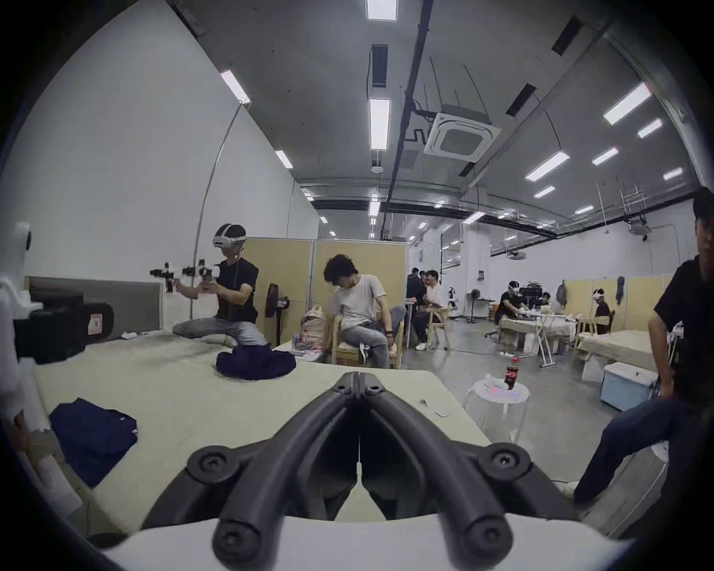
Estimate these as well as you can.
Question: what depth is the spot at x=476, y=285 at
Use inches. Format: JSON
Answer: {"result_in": 284.3}

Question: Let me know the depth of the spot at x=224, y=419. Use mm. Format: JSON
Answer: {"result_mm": 487}

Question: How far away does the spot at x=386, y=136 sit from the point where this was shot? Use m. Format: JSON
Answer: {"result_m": 2.924}

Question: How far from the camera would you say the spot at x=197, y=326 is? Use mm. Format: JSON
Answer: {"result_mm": 1307}

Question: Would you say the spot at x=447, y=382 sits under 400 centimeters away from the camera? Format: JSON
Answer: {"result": true}

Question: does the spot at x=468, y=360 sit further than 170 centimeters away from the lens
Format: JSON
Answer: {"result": true}

